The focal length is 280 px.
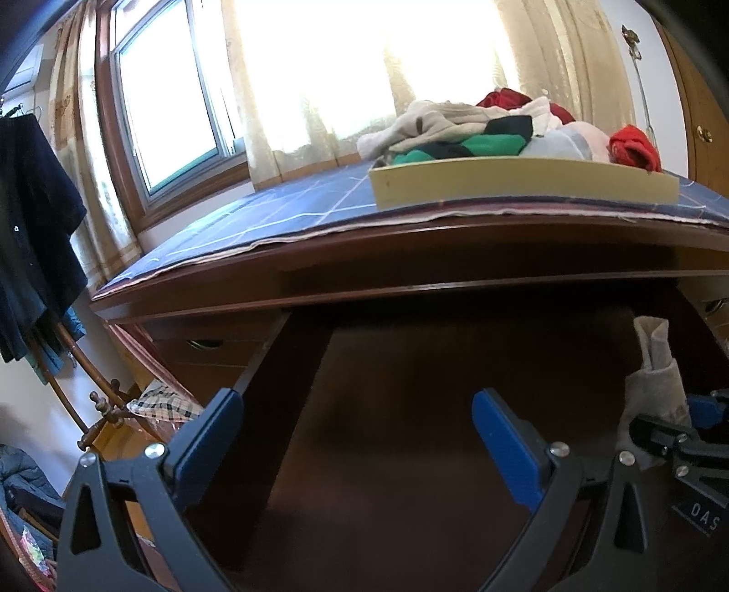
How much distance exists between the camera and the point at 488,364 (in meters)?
0.242

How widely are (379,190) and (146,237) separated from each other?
4.293ft

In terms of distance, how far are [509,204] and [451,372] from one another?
16.0 centimetres

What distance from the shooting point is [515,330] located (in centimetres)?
26.7

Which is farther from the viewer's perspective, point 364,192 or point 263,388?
point 364,192

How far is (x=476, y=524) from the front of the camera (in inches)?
5.08

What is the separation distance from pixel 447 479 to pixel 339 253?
0.569 ft

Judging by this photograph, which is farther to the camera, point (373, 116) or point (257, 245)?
point (373, 116)

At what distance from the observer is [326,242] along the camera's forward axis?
0.174m

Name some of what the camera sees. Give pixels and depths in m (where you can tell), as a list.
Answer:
- blue checked cloth [274,214]
- tan tray [524,182]: 0.146 m

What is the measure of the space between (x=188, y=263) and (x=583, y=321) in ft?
1.379

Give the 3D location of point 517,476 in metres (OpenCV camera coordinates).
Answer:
(0.049, 0.051, 0.064)

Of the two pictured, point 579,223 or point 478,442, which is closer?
point 579,223

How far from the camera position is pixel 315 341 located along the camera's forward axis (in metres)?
0.285

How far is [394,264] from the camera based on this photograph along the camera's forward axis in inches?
7.08

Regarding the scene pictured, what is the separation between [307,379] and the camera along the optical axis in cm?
26.4

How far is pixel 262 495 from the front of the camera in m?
0.168

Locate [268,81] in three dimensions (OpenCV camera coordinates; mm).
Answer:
(-234, -608, 522)
